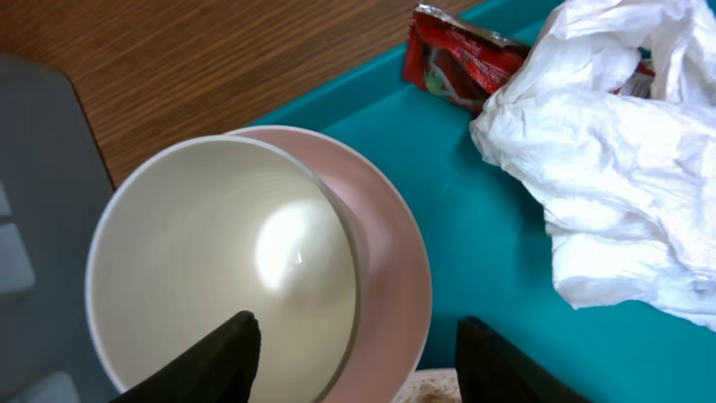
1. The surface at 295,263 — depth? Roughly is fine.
Around 15 cm.
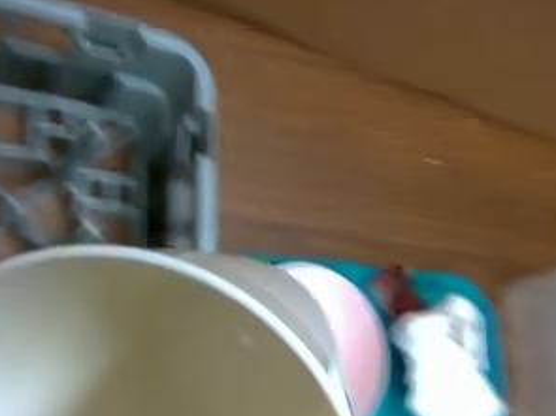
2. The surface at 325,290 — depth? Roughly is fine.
Around 42 cm.
